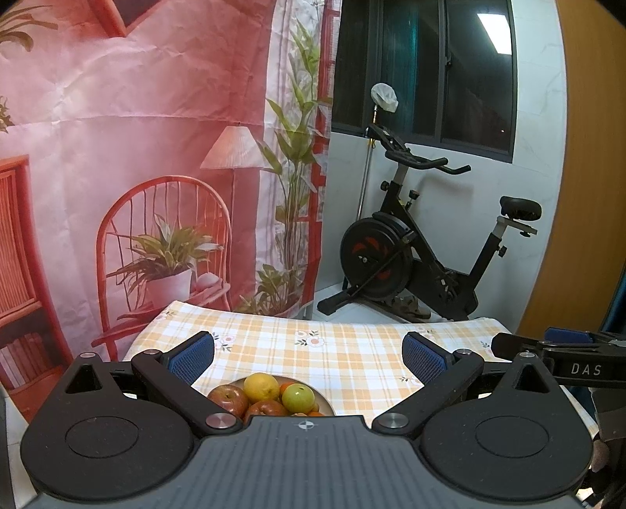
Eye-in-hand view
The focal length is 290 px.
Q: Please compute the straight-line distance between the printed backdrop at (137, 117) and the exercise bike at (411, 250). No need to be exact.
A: I'd say 54 in.
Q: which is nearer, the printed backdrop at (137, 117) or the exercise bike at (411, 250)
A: The printed backdrop, by the look of it.
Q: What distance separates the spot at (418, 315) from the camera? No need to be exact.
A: Roughly 64 in.
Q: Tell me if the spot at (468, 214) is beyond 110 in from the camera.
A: No.
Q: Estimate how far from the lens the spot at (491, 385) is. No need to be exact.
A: About 3 in from the camera.
